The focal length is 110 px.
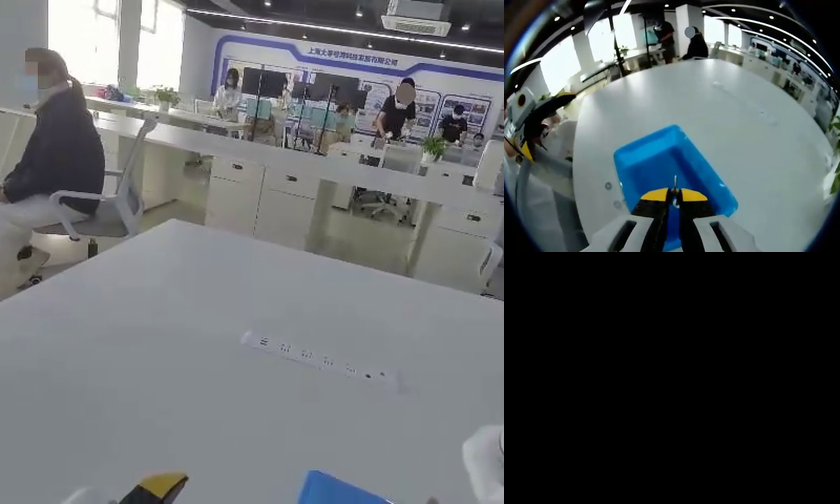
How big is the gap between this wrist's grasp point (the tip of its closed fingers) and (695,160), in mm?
55

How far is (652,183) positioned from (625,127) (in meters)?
0.174

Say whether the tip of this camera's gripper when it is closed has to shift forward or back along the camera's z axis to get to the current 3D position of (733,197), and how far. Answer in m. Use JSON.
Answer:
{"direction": "back", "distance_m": 0.018}

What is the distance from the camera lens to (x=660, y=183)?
0.586 feet

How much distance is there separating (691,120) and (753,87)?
1.422 ft

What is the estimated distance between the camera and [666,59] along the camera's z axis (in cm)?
203.5

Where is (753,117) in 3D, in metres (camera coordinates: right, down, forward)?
(0.247, -0.051, 0.278)

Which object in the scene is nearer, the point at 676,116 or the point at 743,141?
the point at 743,141

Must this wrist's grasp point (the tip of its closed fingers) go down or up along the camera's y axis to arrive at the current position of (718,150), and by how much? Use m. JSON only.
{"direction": "up", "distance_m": 0.027}

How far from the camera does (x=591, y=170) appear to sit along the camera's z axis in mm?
198

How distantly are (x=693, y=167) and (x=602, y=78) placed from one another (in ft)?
14.345

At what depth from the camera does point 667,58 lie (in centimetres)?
200.4

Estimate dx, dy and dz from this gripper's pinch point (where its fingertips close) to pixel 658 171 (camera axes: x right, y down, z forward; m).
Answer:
(-0.031, 0.008, 0.068)

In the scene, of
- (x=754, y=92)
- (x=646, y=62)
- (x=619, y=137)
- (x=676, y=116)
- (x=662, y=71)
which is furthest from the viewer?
(x=646, y=62)

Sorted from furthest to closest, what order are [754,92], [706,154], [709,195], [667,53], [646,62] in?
[646,62]
[667,53]
[754,92]
[706,154]
[709,195]

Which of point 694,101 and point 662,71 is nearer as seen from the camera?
point 694,101

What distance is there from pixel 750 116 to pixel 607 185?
0.417 meters

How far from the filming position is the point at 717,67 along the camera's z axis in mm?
613

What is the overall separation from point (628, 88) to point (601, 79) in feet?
13.021

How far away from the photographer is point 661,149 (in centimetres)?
21.2

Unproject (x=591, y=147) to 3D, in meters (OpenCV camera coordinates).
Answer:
(-0.225, 0.037, 0.243)

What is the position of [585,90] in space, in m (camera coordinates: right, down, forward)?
(-3.089, -1.527, 2.782)

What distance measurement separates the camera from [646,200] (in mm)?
74

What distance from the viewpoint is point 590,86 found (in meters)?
2.966

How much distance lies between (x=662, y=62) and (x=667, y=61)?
0.411ft

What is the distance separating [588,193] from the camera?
16.1cm

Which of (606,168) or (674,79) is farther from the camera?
(674,79)
